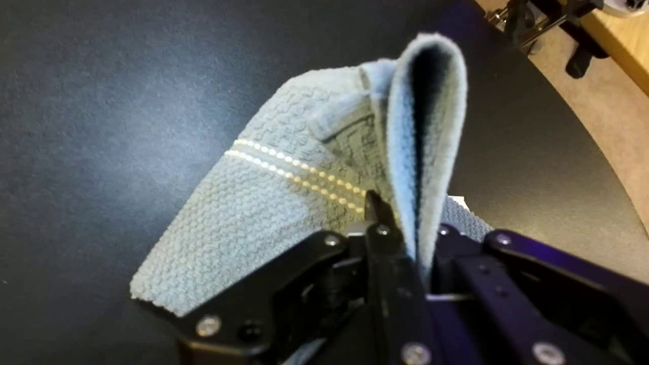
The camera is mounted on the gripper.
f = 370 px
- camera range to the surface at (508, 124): 38.4 centimetres
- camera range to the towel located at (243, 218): 19.9 centimetres
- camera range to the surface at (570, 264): 10.8 centimetres
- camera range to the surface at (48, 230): 22.1 centimetres
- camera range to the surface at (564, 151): 40.8 centimetres
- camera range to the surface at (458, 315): 9.1 centimetres
